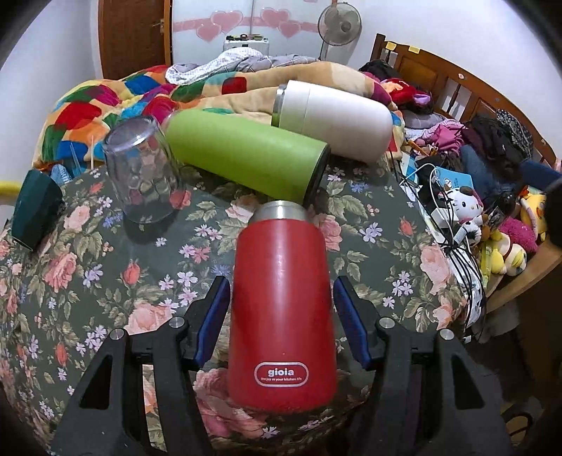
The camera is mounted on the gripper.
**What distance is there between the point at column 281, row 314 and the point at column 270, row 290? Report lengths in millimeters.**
13 mm.

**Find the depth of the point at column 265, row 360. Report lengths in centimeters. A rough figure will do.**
8 cm.

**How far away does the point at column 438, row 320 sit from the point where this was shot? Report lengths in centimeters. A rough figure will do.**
15 cm.

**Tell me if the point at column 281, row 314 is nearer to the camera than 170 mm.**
Yes.

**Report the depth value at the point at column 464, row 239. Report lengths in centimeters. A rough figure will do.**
42 cm.

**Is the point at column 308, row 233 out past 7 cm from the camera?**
Yes.

